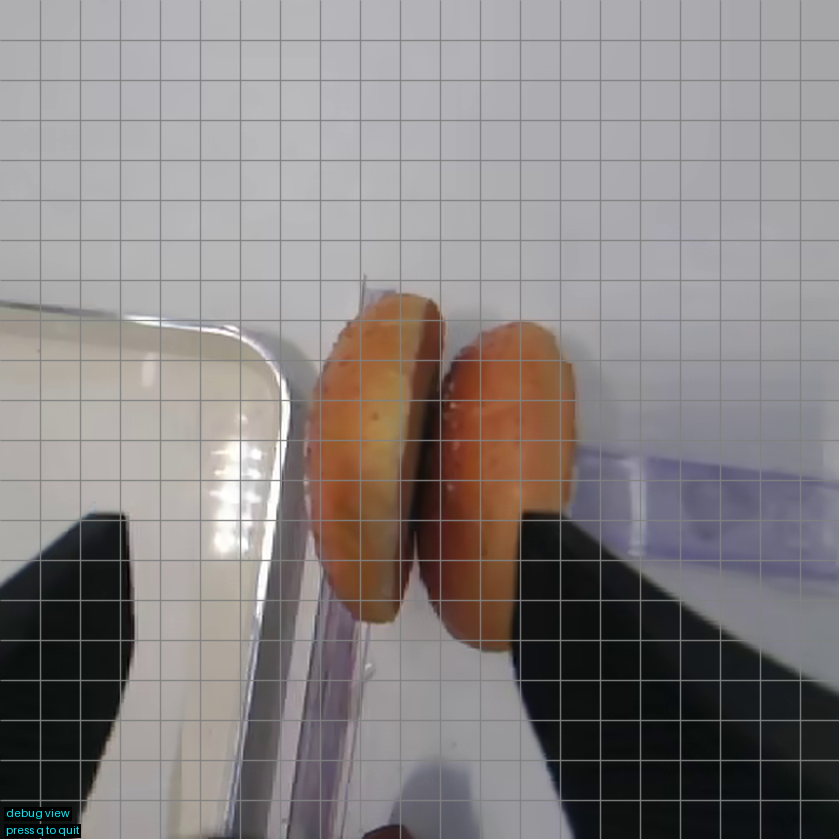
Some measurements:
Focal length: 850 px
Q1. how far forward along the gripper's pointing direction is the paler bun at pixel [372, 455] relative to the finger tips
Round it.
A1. 7 cm

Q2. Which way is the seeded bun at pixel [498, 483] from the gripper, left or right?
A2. right

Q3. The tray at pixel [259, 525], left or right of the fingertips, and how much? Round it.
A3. left 2 cm

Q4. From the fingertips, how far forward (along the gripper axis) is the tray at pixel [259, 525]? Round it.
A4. 17 cm

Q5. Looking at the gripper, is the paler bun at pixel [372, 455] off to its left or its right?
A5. right

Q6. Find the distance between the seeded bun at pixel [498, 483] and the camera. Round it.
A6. 21 cm

